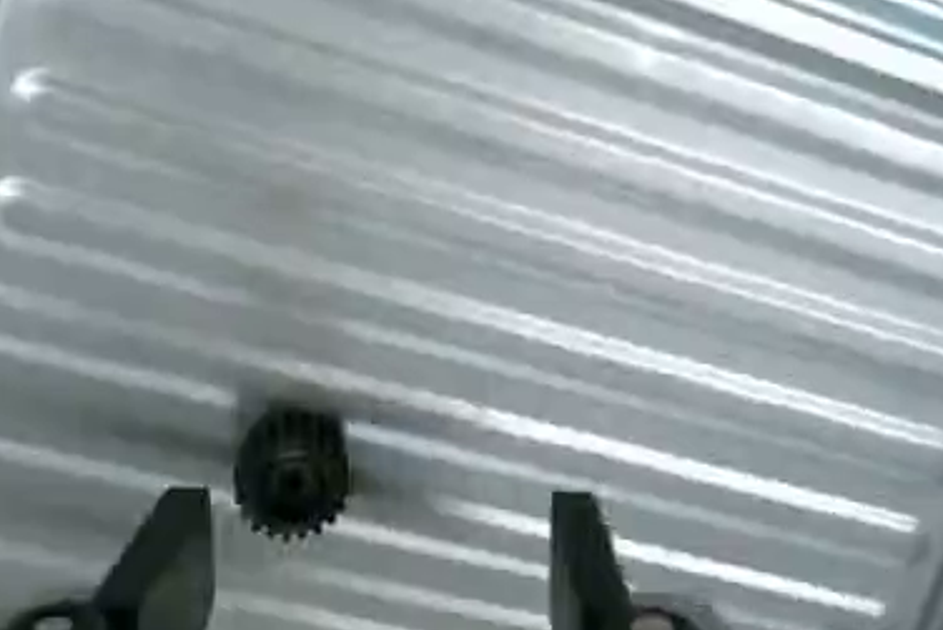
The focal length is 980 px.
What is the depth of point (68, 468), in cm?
18.3
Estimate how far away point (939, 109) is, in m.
0.19
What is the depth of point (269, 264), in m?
0.18
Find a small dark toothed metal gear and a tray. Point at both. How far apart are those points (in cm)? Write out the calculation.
Small dark toothed metal gear: pixel (294, 480), depth: about 17.6 cm
Tray: pixel (257, 76), depth: about 17.6 cm
Offset across the image: about 7.3 cm
Depth offset = 17.6 - 17.6 = 0.0 cm
Total distance = sqrt(offset across the image^2 + depth offset^2) = sqrt(7.3^2 + 0.0^2) = 7.3 cm
